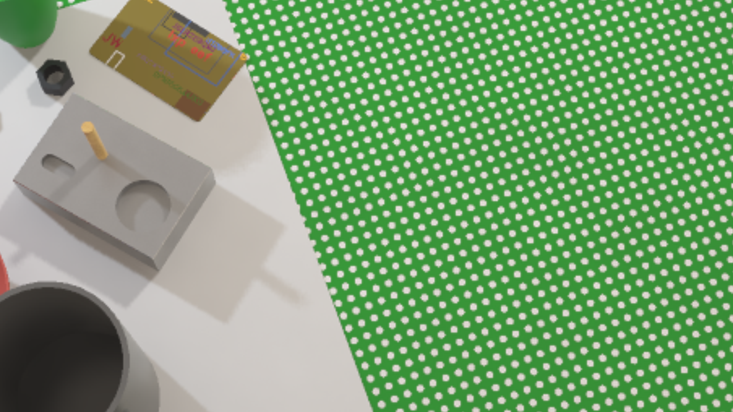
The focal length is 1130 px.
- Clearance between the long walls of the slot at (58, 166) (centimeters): 1.0 centimeters
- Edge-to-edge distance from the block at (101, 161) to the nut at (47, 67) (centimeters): 1.5 centimeters
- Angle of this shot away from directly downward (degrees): 19°
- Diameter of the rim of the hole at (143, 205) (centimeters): 3.2 centimeters
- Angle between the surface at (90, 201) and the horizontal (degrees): 0°
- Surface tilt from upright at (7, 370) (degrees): 0°
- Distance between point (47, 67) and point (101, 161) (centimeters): 8.0 centimeters
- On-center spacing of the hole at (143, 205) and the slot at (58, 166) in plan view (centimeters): 5.6 centimeters
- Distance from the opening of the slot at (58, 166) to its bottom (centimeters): 0.5 centimeters
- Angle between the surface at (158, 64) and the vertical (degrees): 90°
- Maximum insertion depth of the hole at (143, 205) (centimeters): 0.7 centimeters
